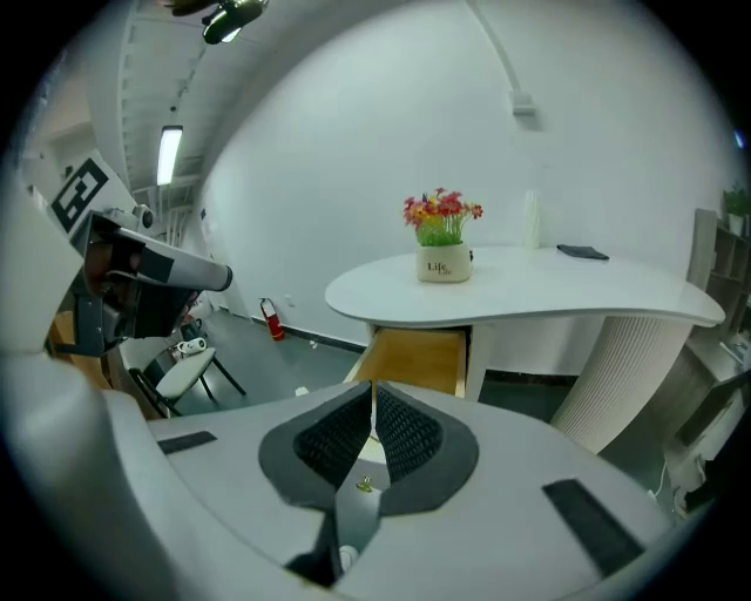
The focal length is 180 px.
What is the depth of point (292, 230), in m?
1.16
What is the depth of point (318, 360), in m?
1.34
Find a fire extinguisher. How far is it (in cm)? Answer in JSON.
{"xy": [266, 308], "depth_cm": 160.0}
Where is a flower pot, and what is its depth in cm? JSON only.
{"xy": [439, 263], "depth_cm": 35.2}
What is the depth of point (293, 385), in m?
1.12
